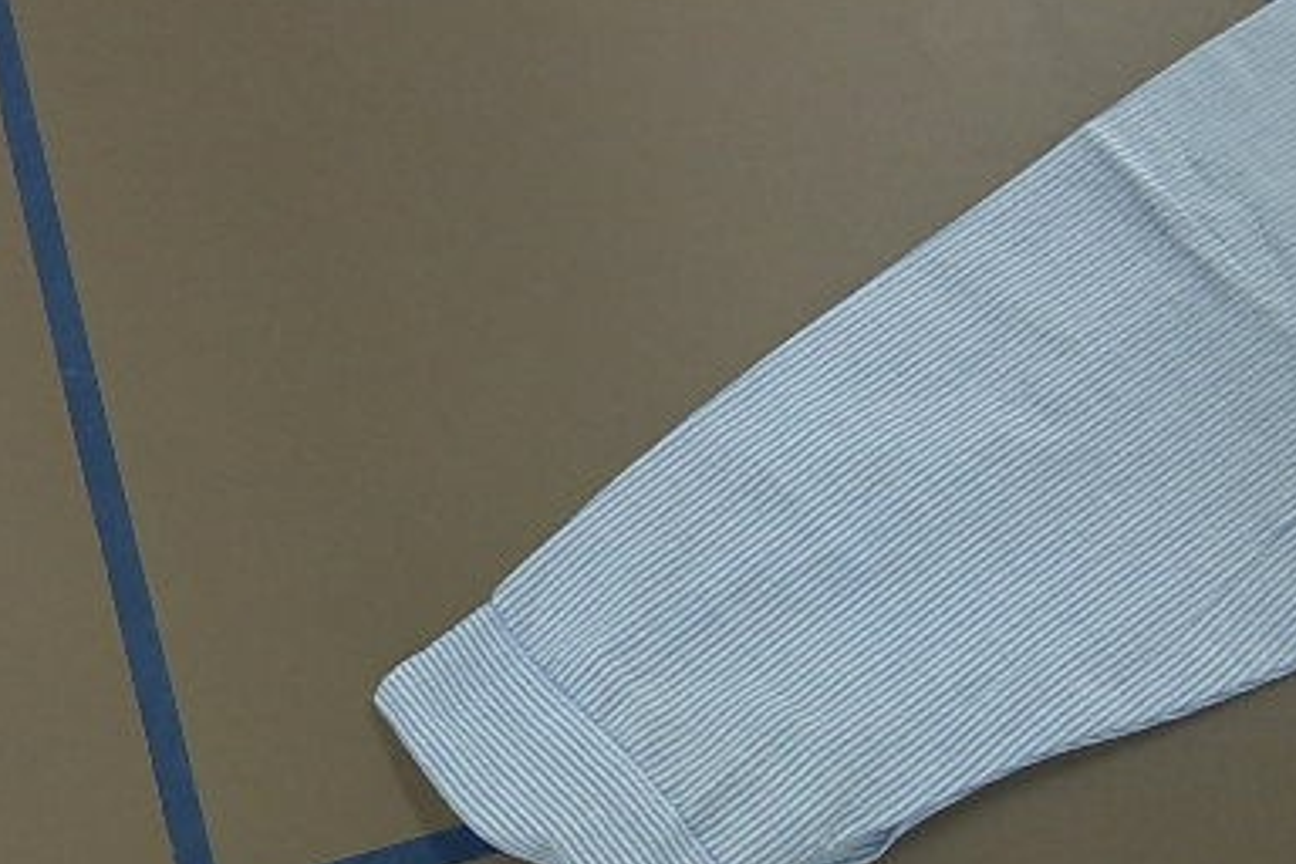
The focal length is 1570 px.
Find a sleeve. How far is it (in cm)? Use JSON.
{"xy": [1240, 393], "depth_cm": 46.4}
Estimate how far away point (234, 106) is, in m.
0.488
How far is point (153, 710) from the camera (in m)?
0.431
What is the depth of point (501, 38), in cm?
49.7
